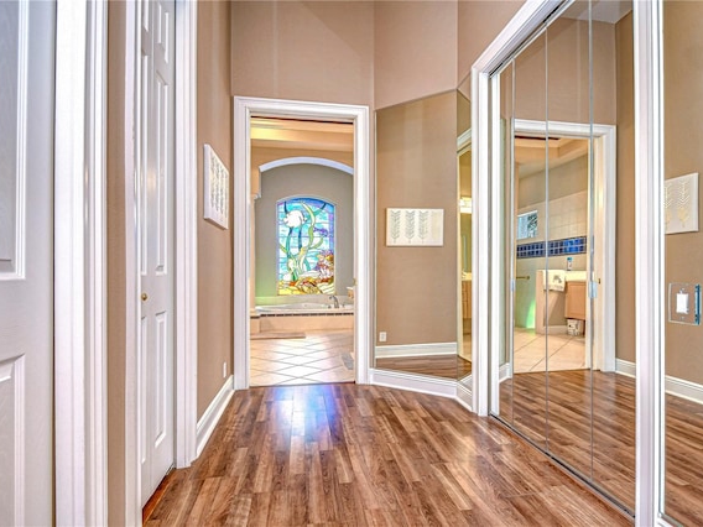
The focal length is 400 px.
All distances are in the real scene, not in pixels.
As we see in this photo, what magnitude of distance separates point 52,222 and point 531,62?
250 cm

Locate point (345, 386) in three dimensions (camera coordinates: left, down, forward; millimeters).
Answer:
(45, 1067, 3424)

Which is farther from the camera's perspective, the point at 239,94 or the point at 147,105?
the point at 239,94

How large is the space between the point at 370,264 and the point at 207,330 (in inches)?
60.9

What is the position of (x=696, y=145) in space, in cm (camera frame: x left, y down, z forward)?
(-124, -42, 138)

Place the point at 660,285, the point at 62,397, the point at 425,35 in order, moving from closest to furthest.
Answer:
the point at 62,397, the point at 660,285, the point at 425,35

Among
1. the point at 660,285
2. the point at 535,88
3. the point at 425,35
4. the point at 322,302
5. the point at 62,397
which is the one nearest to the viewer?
the point at 62,397

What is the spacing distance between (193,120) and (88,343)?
1.39m

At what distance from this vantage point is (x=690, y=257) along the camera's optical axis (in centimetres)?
138

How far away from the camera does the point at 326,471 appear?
1.95m

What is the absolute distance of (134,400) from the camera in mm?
1360

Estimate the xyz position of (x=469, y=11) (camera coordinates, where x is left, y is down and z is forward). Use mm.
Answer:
(-872, -1853, 2884)

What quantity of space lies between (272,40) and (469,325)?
291 cm

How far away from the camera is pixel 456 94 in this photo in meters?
3.13

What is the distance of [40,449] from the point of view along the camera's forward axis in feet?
3.43

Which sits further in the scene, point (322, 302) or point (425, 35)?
point (322, 302)

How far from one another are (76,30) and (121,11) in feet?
0.78

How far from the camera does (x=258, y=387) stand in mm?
3411

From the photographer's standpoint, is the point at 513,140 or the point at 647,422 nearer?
the point at 647,422

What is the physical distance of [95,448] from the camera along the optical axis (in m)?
1.14

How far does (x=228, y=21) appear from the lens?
3.25 meters

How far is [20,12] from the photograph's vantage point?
0.99m

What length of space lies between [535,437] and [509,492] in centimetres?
60
